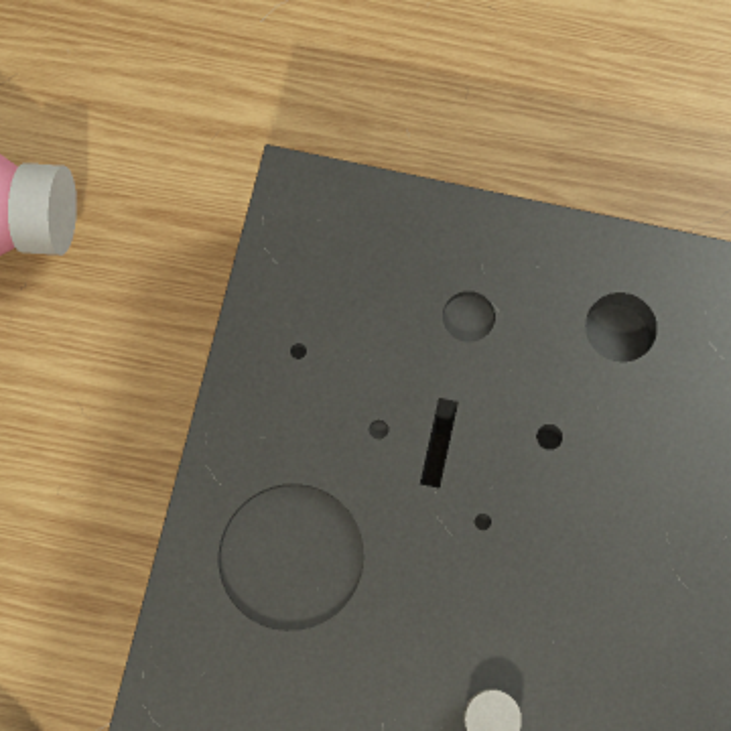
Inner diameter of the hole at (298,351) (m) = 0.005
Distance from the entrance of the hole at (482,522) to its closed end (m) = 0.005
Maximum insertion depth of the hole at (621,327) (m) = 0.013
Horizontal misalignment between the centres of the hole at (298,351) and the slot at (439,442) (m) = 0.050
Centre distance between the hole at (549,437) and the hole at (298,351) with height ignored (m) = 0.079
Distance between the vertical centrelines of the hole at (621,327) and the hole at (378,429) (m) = 0.080
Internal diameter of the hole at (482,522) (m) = 0.005
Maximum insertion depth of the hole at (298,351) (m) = 0.005
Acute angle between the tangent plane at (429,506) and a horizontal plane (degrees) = 0
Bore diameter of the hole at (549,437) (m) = 0.008
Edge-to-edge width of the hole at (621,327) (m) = 0.022
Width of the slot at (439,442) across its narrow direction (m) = 0.006
